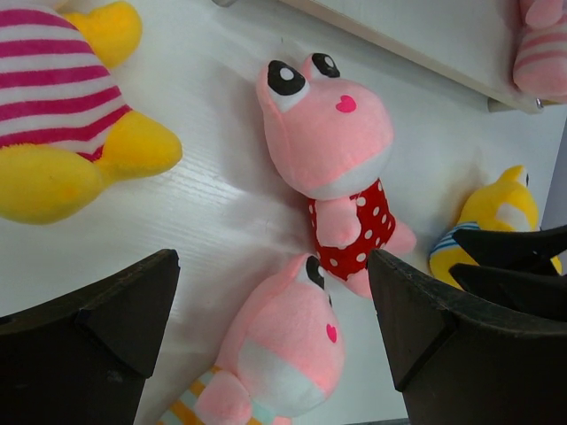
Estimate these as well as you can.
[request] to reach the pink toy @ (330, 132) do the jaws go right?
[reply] Yes
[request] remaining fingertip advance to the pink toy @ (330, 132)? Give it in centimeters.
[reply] Roughly 10.5 centimeters ahead of the tips.
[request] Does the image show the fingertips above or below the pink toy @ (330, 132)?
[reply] In the image, the fingertips are below the pink toy @ (330, 132).
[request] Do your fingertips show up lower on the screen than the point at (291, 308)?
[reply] No.
